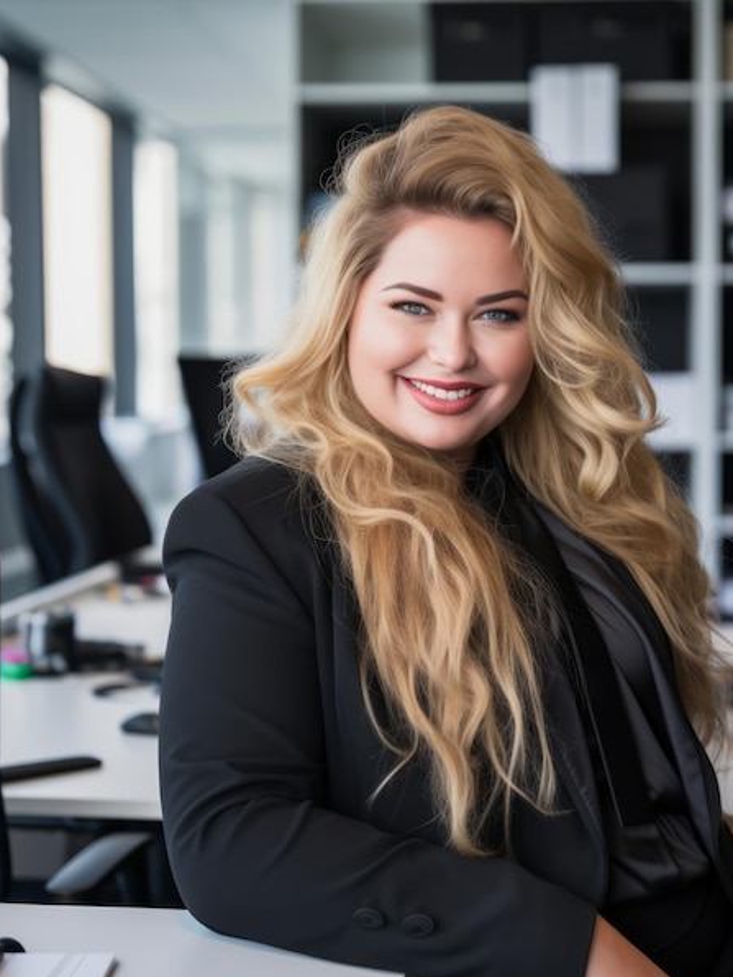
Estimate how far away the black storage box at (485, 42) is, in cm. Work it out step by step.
Opposite edges: (432, 43), (528, 43)
Actual size ~ 33.4 cm
Size in the image = 528 - 432 = 96 px
Focal length ~ 1350 px
Distance from the camera = focal length * actual size / size in the image = 1350 * 33.4 / 96 = 469.7 cm
